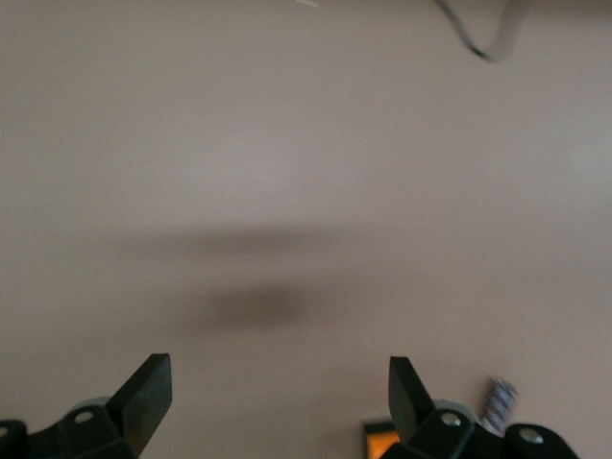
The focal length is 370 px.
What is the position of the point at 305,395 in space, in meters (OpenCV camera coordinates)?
(-0.001, 0.207, 0.462)

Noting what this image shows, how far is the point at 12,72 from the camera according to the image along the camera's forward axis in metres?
0.39

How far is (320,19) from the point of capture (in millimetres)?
424

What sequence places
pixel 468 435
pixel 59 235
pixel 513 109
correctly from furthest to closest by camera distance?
pixel 513 109 → pixel 59 235 → pixel 468 435

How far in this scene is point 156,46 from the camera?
402mm

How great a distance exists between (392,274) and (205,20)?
0.36m

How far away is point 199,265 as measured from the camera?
43.0cm

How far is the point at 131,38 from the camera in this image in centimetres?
39.8

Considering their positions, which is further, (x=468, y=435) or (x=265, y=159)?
(x=265, y=159)

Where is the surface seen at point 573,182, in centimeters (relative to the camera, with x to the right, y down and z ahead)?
(35.5, -6.2, 48.8)

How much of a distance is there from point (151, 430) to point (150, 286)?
0.32 m

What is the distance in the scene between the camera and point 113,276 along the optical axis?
417 millimetres

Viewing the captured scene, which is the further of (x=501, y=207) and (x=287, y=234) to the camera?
(x=501, y=207)

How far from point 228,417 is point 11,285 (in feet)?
0.94

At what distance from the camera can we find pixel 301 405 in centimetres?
46.3

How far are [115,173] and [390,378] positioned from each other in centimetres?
37.8

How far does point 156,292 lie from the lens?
1.396ft
